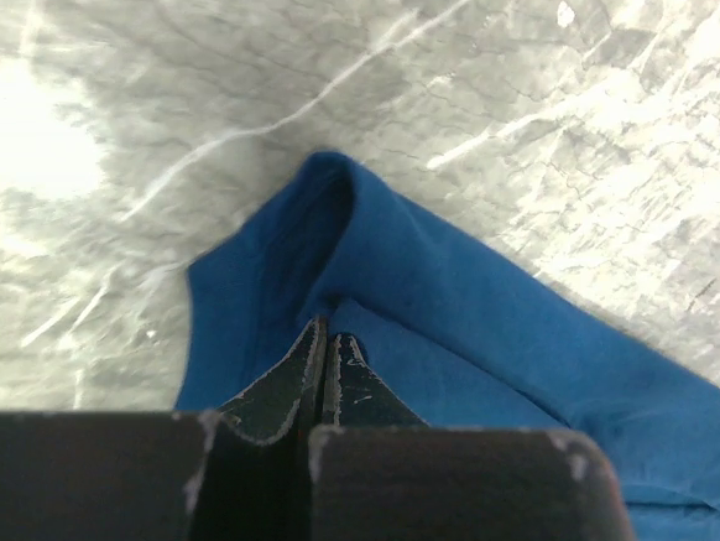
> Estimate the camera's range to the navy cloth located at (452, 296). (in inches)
7.5 inches
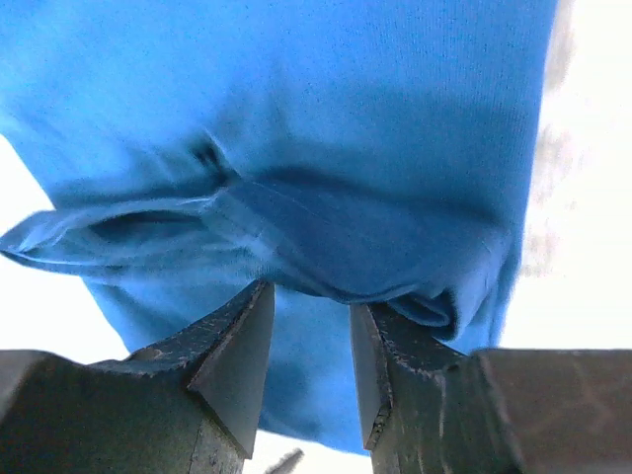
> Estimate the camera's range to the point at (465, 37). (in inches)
4.0 inches
